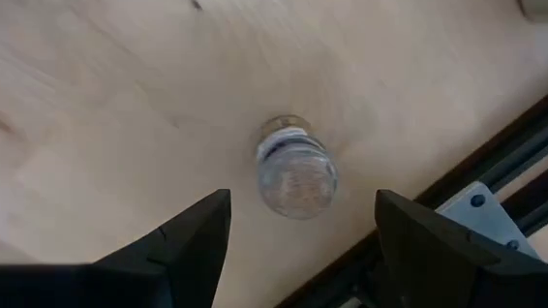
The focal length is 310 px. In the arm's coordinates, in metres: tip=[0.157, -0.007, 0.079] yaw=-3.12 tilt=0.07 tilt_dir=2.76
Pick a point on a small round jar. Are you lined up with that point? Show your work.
Small round jar: at (295, 169)
Where the gripper would land: (289, 149)
Error right in the image ≈ 0.002 m
Error up in the image ≈ -0.006 m
Image right, in the arm's axes = (cos(yaw), sin(yaw)) = (cos(-3.12), sin(-3.12)) = (-1.000, -0.022)
Image up, in the arm's axes = (-sin(yaw), cos(yaw)) = (0.022, -1.000)
Move = error right · image right + error up · image up = 0.002 · (-1.000, -0.022) + (-0.006) · (0.022, -1.000) = (-0.002, 0.006) m
New position = tip + move = (0.157, -0.007) + (-0.002, 0.006) = (0.155, -0.001) m
Distance to move = √((-0.002)² + 0.006²) = 0.006 m
Lined up (within 0.02 m)? 0.006 < 0.02, so yes
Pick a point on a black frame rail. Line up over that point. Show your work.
Black frame rail: at (504, 155)
Where the gripper would land: (289, 149)
Error right in the image ≈ 0.144 m
Error up in the image ≈ -0.022 m
Image right, in the arm's axes = (cos(yaw), sin(yaw)) = (cos(-3.12), sin(-3.12)) = (-1.000, -0.022)
Image up, in the arm's axes = (-sin(yaw), cos(yaw)) = (0.022, -1.000)
Move = error right · image right + error up · image up = 0.144 · (-1.000, -0.022) + (-0.022) · (0.022, -1.000) = (-0.144, 0.019) m
New position = tip + move = (0.157, -0.007) + (-0.144, 0.019) = (0.013, 0.012) m
Distance to move = √((-0.144)² + 0.019²) = 0.145 m
Lined up already (within 0.02 m)? 0.145 ≥ 0.02, so no
